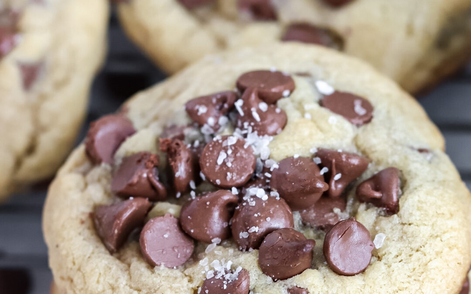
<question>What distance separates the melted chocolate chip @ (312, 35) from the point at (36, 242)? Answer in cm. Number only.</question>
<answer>7.1</answer>
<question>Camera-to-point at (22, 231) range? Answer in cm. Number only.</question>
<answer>14.2</answer>
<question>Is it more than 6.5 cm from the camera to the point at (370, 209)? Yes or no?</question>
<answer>yes</answer>
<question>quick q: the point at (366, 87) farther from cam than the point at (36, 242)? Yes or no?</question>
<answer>no</answer>
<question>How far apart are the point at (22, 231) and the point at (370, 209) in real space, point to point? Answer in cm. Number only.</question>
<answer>7.8</answer>
